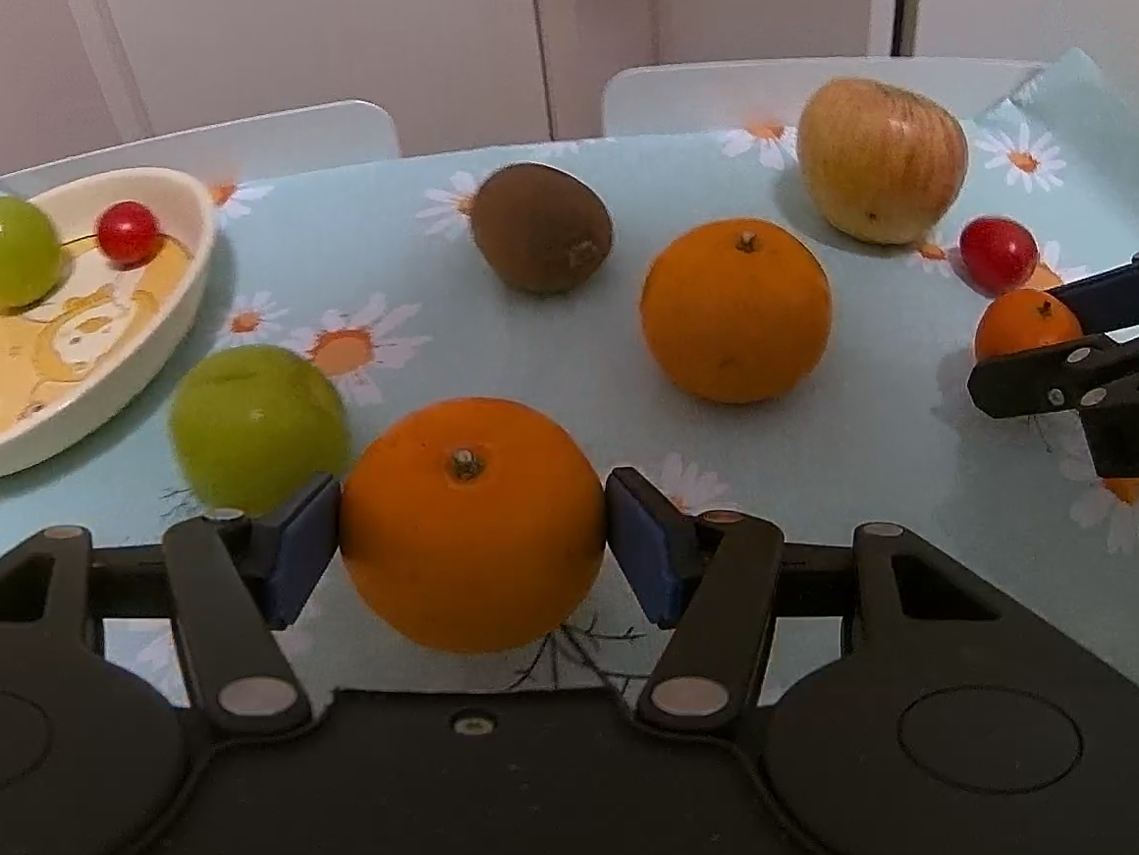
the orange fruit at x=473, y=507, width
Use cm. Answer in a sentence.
The breadth of the orange fruit at x=473, y=507 is about 5.1cm.
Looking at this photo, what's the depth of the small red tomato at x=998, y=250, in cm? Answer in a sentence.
The distance from the camera to the small red tomato at x=998, y=250 is 22.6cm.
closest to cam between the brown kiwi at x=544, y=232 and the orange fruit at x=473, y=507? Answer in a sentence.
Depth-wise, of the brown kiwi at x=544, y=232 and the orange fruit at x=473, y=507, the nearer is the orange fruit.
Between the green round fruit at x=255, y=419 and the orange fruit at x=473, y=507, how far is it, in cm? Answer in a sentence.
The green round fruit at x=255, y=419 lies at a distance from the orange fruit at x=473, y=507 of about 8.3cm.
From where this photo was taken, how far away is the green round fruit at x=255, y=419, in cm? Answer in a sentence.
In this image, the depth of the green round fruit at x=255, y=419 is roughly 18.7cm.
